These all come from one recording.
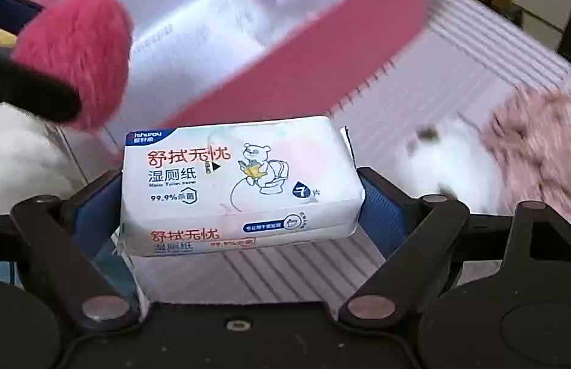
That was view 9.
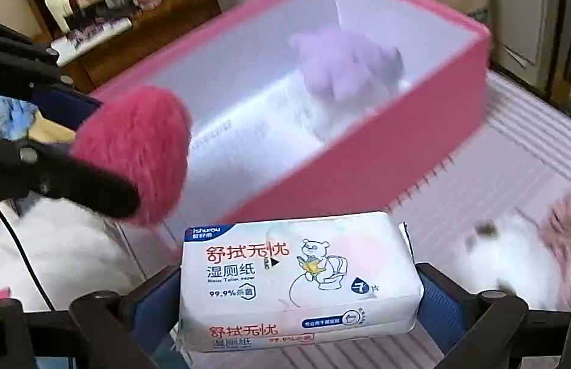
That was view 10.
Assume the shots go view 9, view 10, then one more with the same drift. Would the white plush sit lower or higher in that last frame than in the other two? lower
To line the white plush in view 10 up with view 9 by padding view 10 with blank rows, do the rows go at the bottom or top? bottom
